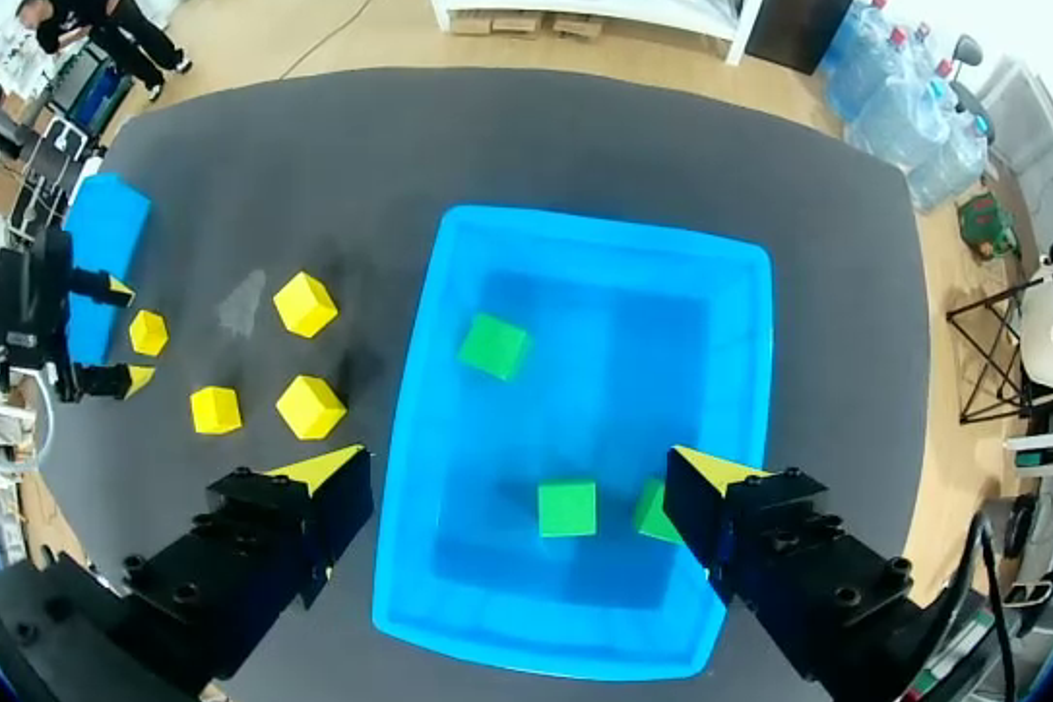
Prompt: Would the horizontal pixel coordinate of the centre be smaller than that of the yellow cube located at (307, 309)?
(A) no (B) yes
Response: (A) no

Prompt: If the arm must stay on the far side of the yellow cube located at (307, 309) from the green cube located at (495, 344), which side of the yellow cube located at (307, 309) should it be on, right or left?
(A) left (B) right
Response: (A) left

